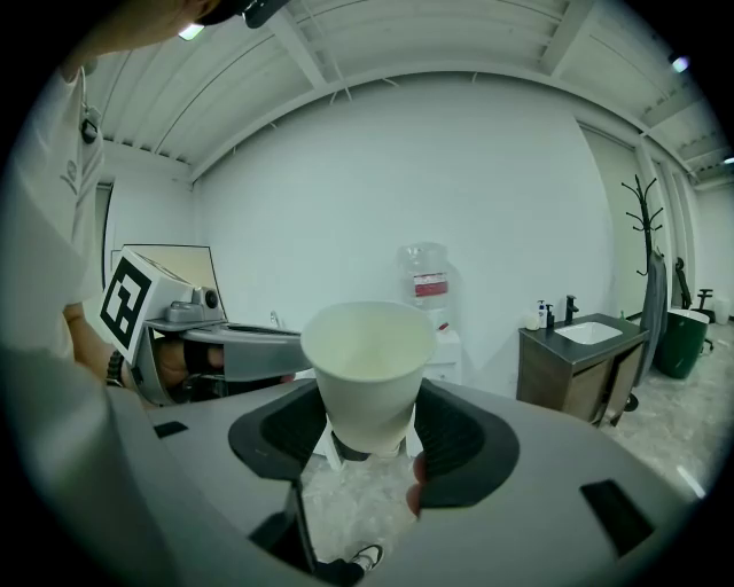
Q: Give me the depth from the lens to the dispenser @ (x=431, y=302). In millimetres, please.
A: 783 mm
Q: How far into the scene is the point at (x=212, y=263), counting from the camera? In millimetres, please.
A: 1439 mm
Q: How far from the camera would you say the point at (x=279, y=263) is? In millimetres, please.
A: 1202 mm
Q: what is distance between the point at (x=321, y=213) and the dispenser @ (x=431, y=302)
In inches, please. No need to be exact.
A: 35 in
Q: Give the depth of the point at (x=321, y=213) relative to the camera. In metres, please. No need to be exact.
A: 1.08 m
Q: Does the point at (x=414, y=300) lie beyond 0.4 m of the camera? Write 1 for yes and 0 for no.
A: 1
